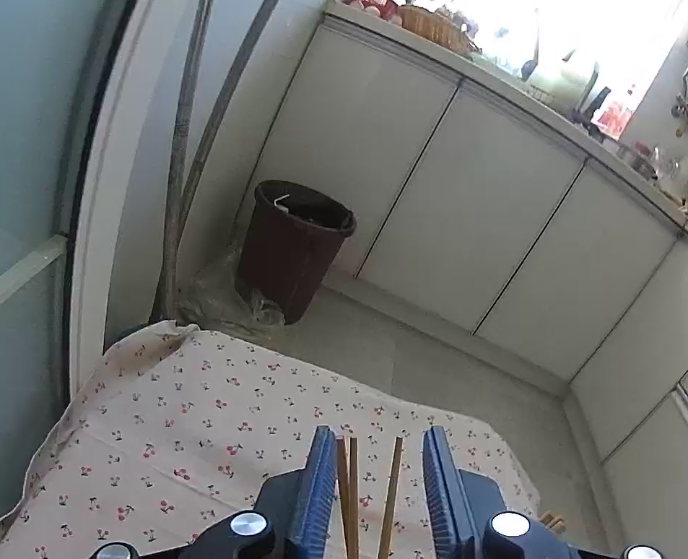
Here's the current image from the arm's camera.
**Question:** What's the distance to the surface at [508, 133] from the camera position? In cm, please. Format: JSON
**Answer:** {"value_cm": 106.9}

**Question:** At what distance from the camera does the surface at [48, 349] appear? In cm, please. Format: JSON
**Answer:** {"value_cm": 35.0}

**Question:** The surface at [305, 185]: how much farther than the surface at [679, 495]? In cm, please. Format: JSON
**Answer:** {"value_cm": 53.4}

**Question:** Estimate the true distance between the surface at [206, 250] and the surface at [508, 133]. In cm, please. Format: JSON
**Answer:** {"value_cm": 83.1}

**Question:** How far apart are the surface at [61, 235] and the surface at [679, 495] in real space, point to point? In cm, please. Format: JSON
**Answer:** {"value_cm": 115.3}

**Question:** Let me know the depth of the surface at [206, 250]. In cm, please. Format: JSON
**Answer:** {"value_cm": 109.7}

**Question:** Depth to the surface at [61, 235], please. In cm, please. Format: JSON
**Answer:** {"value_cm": 30.9}

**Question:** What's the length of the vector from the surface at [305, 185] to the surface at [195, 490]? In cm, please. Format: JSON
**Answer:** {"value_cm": 96.0}

